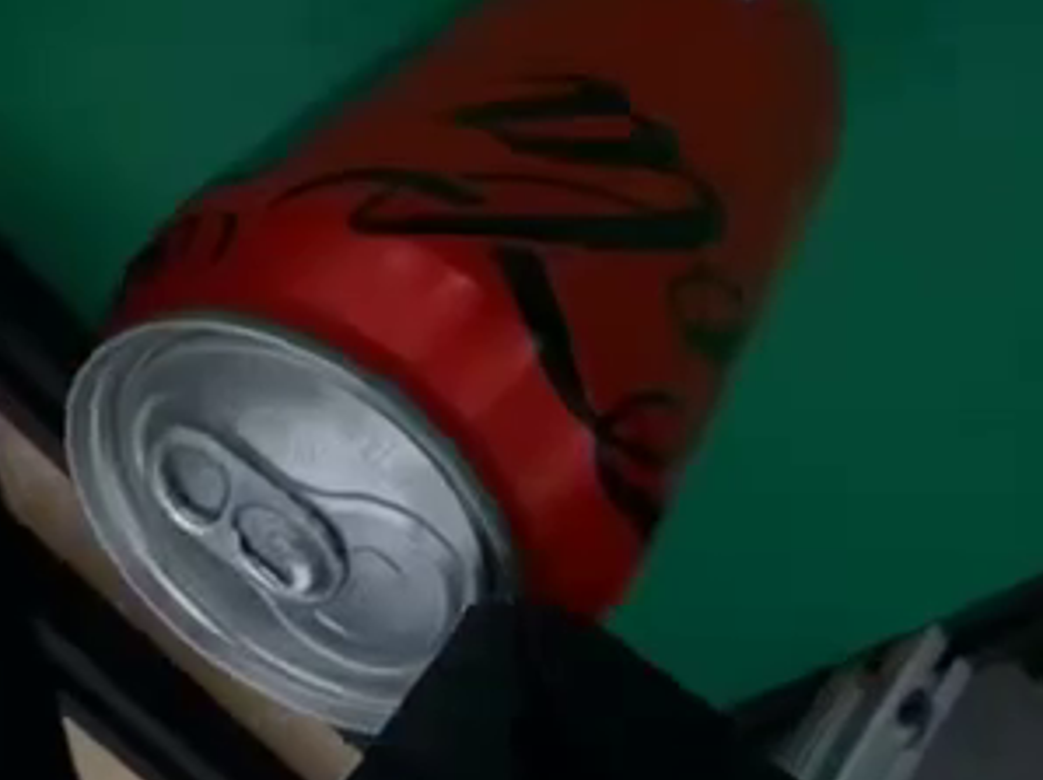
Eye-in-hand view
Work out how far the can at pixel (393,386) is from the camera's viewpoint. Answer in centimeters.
10.1cm

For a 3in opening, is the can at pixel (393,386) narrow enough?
yes

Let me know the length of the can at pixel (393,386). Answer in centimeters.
10.7cm

